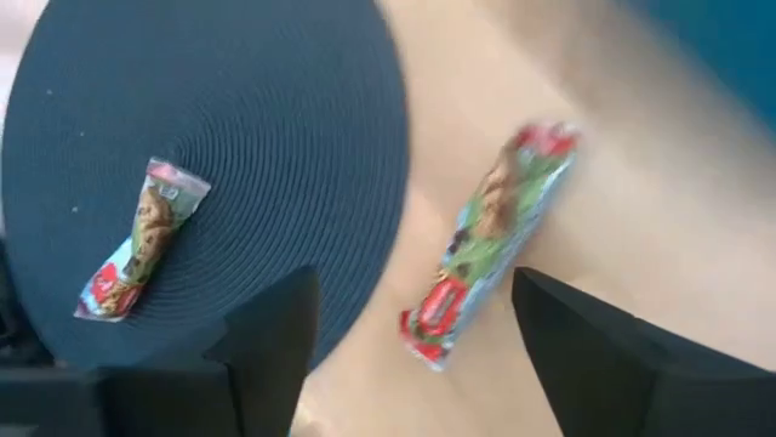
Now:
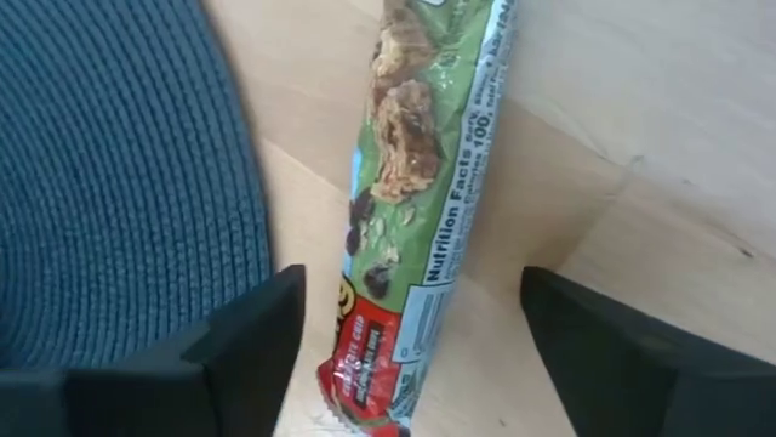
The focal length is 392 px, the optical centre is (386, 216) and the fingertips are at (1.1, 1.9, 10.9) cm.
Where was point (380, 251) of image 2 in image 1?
[468, 257]
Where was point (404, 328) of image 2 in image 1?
[469, 295]
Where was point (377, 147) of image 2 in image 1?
[481, 211]
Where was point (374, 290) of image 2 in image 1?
[460, 273]
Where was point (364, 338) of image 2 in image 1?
[446, 295]
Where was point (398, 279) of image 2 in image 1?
[474, 271]
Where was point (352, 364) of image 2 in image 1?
[433, 306]
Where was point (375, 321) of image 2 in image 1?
[456, 287]
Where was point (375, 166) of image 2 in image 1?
[477, 219]
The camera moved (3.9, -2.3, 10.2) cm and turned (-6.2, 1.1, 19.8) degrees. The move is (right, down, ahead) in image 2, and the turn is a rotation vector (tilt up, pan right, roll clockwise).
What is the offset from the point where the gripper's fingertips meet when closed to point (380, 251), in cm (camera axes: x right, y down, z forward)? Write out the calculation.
Match in image 1: (468, 257)
Lens distortion: small
Without the rotation = (468, 257) rotated by (6.2, -1.1, -19.8) degrees = (462, 186)
Disparity in x = 462 - 380 = 82 px
Pixels from centre = 462 - 386 = 76 px
Depth = (focal length * move right - pixels from centre * move ahead) / disparity = (392 * 3.9 - 76 * 10.2) / 82 = (1528.8 - 775.2) / 82 = 753.6 / 82 = 9.2 cm
Right of the camera = (x - centre x) * depth / focal length = (380 - 386) * 9.2 / 392 = -0.1 cm
Down from the camera = (y - centre y) * depth / focal length = (251 - 216) * 9.2 / 392 = 0.8 cm
From the fingertips = (right, down, depth) - fingertips = (-0.1, 0.8, 9.2) - (1.1, 1.9, 10.9) = (-1.2, -1.1, -1.7) cm
Between the fingers? maybe
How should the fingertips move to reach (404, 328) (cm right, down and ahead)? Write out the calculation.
Match in image 1: (469, 295)
Lens distortion: small
Without the rotation = (469, 295) rotated by (6.2, -1.1, -19.8) degrees = (475, 221)
Disparity in y = 221 - 328 = -107 px
Pixels from centre = 221 - 216 = 5 px
Depth = (focal length * move down - pixels from centre * move ahead) / disparity = (392 * (-2.3) - 5 * 10.2) / (-107) = (-901.6 - 51) / (-107) = -952.6 / (-107) = 8.9 cm
Right of the camera = (x - centre x) * depth / focal length = (404 - 386) * 8.9 / 392 = 0.4 cm
Down from the camera = (y - centre y) * depth / focal length = (328 - 216) * 8.9 / 392 = 2.5 cm
From the fingertips = (right, down, depth) - fingertips = (0.4, 2.5, 8.9) - (1.1, 1.9, 10.9) = (-0.7, 0.6, -2.0) cm
Between the fingers? yes
